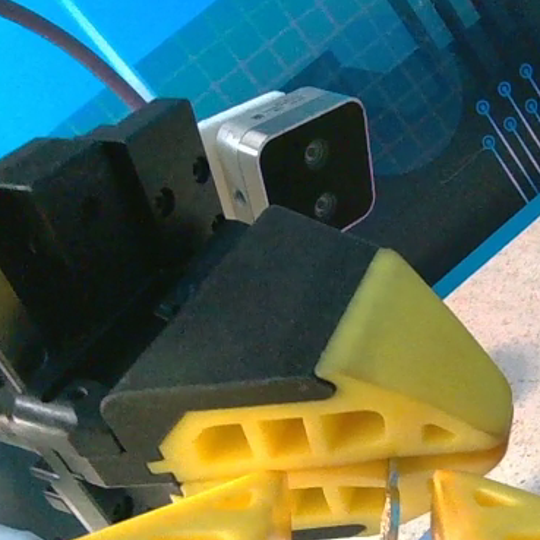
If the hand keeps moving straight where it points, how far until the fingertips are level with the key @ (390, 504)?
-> 8mm
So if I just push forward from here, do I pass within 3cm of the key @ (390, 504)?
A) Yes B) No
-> A) Yes
